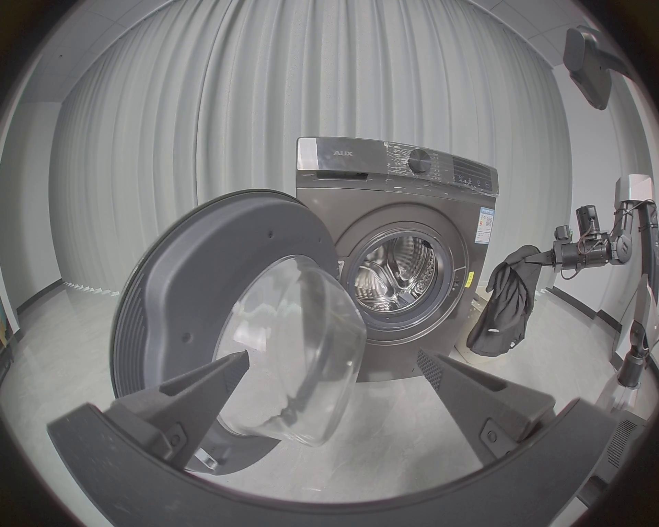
In camera coordinates, the spot at pixel (214, 226) has a depth of 12.9 cm.
Looking at the spot at pixel (326, 262) and the spot at pixel (216, 225), the one further back is the spot at pixel (326, 262).
Measured in 3D, the distance from the spot at pixel (285, 117) to the spot at pixel (216, 225) is 97.9 cm.
Comparing the spot at pixel (285, 117) with the spot at pixel (303, 231), the nearer to the camera is the spot at pixel (303, 231).
Measured from the camera, the spot at pixel (211, 337) is 13.2 cm away.
